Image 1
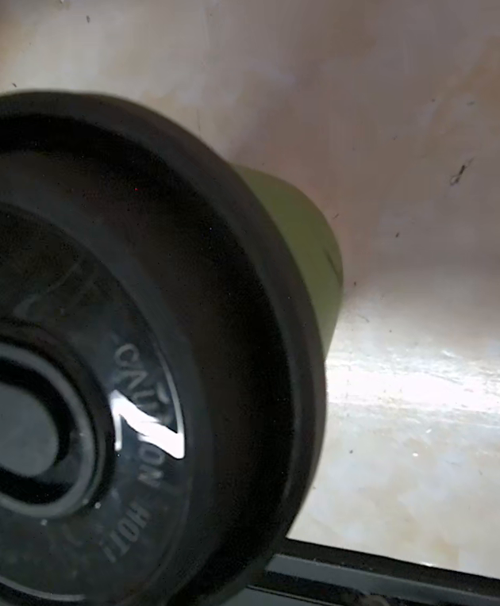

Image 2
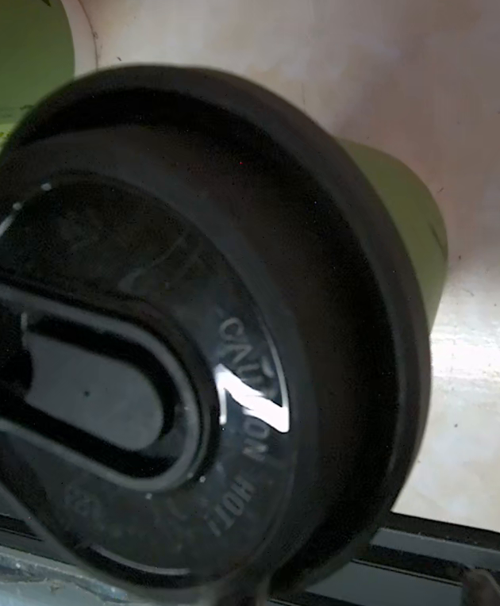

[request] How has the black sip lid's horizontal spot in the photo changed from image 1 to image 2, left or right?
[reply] Right.
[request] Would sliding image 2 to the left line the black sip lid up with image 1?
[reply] Yes.
